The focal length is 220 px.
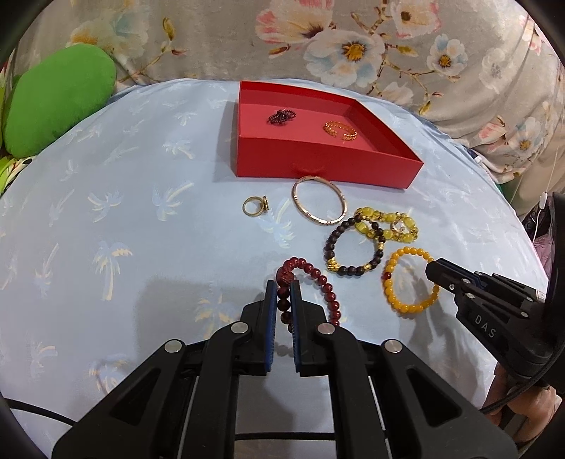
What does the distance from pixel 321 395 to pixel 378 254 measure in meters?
0.131

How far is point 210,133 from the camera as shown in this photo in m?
0.267

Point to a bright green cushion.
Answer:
(53, 106)

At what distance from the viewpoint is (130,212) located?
6.59 inches

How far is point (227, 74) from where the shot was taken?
1.487 feet

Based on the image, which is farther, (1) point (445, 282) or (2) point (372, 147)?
(2) point (372, 147)

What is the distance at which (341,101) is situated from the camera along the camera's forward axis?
37.8 cm

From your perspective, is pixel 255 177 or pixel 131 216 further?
pixel 255 177

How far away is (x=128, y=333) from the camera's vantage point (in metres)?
0.109

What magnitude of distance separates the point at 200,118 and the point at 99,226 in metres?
0.225

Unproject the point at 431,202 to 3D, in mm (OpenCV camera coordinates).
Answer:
(226, -40, 272)

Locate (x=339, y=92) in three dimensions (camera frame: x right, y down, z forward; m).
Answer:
(0.141, -0.340, 0.451)

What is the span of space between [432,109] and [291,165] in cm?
67.6

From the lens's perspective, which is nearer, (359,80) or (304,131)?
(304,131)

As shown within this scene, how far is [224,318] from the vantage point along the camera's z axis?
0.442 ft

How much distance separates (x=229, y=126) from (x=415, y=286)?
1.030 ft

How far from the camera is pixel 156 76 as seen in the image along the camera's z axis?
15.68 inches

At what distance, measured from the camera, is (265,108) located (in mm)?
354
